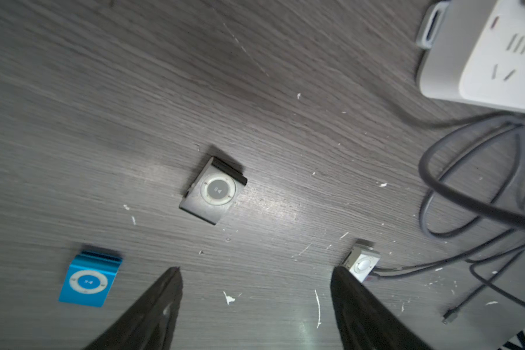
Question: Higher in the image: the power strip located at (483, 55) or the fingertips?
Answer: In the image, the power strip located at (483, 55) appears higher than the fingertips.

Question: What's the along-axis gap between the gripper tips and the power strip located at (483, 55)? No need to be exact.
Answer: Around 6 cm to go.

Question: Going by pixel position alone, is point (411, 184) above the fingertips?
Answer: Yes.

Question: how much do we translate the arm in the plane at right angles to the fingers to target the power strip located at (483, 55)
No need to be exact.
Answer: Needs 13 cm right and 9 cm up to point at the power strip located at (483, 55).

